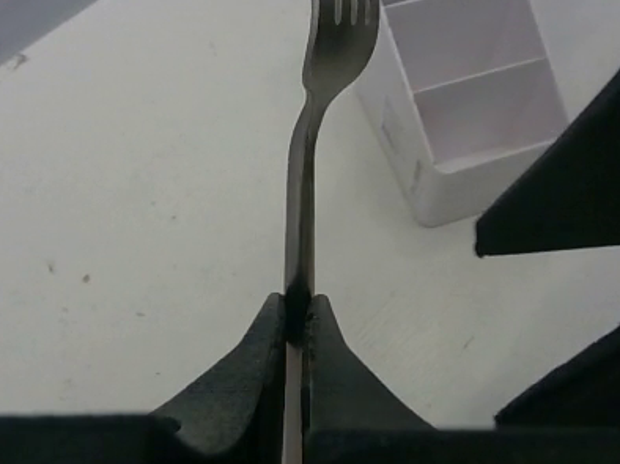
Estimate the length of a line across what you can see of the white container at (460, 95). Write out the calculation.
True size ≈ 13.5 cm
Edges: (357, 91), (541, 34)
Size in the image = sqrt((541 - 357)^2 + (91 - 34)^2) = 193 px
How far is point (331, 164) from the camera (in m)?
0.453
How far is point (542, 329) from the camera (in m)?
0.392
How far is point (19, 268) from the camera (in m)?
0.415
